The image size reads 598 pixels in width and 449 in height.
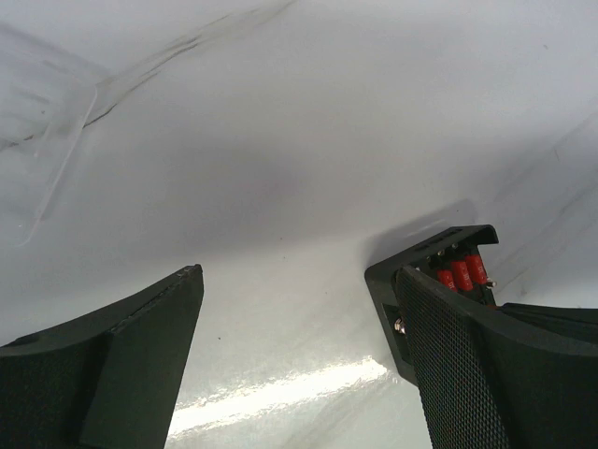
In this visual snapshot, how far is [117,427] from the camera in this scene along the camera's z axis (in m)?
0.083

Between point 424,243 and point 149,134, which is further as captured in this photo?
point 424,243

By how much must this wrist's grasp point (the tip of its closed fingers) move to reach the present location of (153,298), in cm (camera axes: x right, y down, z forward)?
(-3.5, 0.3, -4.5)

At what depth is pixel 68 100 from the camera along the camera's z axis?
0.630ft

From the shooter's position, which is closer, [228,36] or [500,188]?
[228,36]

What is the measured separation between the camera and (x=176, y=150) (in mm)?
209

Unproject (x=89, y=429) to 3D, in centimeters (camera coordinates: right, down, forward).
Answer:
(-4.3, 4.1, 7.4)

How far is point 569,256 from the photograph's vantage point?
308 mm

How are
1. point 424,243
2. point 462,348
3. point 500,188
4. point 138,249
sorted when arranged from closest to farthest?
point 462,348 < point 138,249 < point 424,243 < point 500,188

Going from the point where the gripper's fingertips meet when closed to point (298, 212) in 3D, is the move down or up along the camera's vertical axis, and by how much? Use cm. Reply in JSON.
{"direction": "up", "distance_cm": 2.6}

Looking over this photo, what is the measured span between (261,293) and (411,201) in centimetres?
12.4

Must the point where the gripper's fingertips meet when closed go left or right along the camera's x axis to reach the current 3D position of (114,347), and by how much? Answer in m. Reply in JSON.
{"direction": "left", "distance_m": 0.035}

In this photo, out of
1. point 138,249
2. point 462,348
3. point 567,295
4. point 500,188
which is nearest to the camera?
point 462,348

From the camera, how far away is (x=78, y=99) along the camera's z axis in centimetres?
19.4

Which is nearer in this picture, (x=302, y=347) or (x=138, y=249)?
(x=138, y=249)

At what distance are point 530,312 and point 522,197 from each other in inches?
4.70

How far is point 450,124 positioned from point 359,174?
8.8 cm

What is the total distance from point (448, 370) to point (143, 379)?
3.21 inches

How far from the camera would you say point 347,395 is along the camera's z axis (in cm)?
23.9

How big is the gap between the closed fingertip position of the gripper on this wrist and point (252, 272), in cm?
7.5

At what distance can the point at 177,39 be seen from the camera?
211 millimetres

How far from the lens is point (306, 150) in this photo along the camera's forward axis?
0.235 m

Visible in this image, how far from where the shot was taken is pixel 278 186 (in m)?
0.228

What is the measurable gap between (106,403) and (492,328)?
0.286 feet

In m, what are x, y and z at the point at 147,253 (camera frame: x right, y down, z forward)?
(-0.084, 0.015, 0.203)

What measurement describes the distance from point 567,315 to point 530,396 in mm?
171

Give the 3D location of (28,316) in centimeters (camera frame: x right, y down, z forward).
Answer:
(-13.8, 4.6, 18.4)
